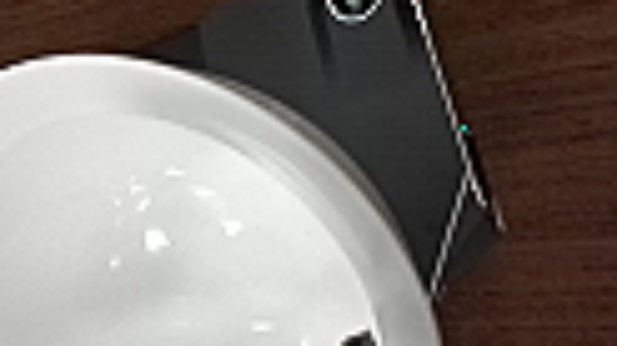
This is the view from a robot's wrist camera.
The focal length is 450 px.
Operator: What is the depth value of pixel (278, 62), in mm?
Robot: 483 mm, roughly.
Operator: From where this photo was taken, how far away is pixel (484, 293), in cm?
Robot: The depth is 61.5 cm.
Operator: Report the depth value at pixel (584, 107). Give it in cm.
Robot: Roughly 60.4 cm.
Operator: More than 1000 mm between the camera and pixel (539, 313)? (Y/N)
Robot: N
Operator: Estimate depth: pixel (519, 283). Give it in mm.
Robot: 584 mm or so.
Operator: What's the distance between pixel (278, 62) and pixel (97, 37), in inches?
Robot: Straight line: 20.1 in.
